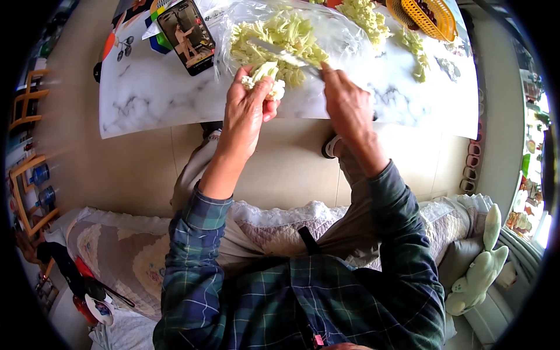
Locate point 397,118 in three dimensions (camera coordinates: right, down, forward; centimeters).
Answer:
(27.2, -12.1, 34.2)

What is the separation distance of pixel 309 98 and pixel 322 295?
34.5cm

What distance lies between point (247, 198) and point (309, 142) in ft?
1.372

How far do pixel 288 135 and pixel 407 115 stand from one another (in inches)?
20.85

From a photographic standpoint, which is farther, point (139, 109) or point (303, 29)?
point (139, 109)

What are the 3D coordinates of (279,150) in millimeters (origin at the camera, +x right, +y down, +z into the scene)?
(-7, -90, 828)

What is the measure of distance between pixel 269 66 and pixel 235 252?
38.1cm

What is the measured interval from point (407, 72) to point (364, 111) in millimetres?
241

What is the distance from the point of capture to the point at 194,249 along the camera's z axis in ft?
0.805

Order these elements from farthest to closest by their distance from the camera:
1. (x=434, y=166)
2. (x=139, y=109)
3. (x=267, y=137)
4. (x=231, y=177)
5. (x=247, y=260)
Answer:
(x=434, y=166), (x=267, y=137), (x=247, y=260), (x=139, y=109), (x=231, y=177)

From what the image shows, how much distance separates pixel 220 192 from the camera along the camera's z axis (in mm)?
235

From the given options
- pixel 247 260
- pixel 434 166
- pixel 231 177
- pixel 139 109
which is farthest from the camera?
pixel 434 166

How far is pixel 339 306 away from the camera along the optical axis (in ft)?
0.678

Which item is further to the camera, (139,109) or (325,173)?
(325,173)

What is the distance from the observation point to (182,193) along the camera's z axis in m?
0.315

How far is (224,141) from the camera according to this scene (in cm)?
20.3

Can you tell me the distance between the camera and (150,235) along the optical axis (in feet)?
1.870

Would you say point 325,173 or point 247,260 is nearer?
point 247,260

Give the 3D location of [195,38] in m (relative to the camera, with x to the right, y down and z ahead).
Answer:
(-0.150, -0.230, 0.224)

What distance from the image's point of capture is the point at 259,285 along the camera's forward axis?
10.27 inches

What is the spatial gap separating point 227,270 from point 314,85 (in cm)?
45.1

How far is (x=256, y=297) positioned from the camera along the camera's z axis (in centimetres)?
23.5

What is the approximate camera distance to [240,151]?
21.5 centimetres
